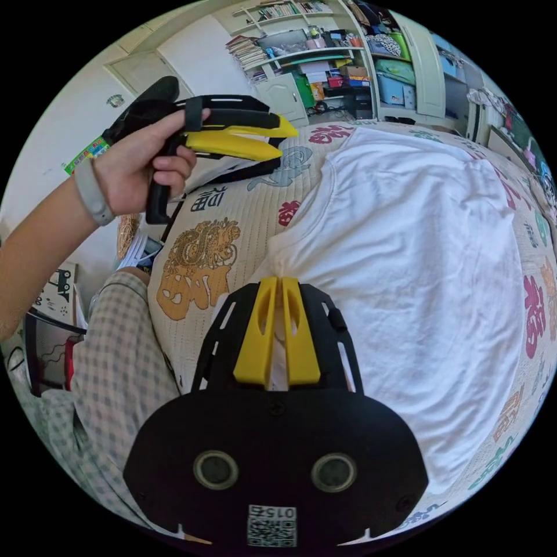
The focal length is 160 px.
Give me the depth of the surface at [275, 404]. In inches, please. 1.8in, roughly.
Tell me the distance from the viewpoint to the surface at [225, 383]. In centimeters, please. I'd estimate 5.6cm.
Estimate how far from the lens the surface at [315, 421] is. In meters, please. Depth: 0.040m.
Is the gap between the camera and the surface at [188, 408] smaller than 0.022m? nope
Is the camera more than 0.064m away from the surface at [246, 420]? nope
